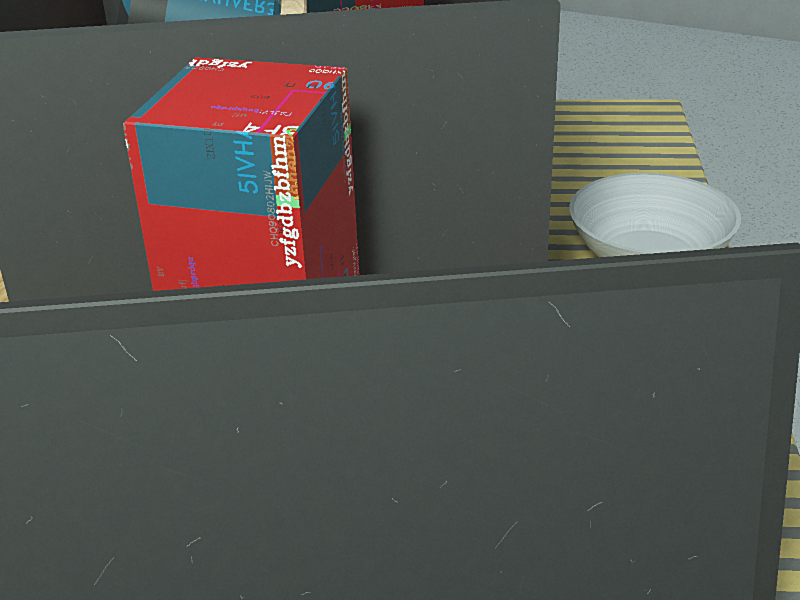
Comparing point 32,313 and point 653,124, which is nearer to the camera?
point 32,313

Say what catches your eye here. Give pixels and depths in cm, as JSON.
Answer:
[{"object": "bowl", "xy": [652, 215], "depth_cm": 78.8}]

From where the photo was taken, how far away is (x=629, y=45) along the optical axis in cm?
356.9

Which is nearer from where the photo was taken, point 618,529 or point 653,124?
point 618,529

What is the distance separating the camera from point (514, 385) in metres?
0.37

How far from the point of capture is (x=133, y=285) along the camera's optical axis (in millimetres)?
607

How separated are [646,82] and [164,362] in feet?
10.31

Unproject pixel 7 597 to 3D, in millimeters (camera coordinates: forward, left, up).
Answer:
(380, 135, -102)

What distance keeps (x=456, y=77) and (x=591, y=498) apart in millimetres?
255

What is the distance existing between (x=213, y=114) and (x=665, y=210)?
1.377ft

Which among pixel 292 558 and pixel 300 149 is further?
pixel 300 149

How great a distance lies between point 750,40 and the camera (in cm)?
357.4

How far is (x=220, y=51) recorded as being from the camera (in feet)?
1.77

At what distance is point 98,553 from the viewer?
37.6cm

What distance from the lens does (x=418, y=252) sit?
61.4 cm

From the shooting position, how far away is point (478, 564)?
0.39m

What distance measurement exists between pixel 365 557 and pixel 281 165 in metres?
0.16

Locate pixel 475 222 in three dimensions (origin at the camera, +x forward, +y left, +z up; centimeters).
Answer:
(60.7, -4.2, 4.3)
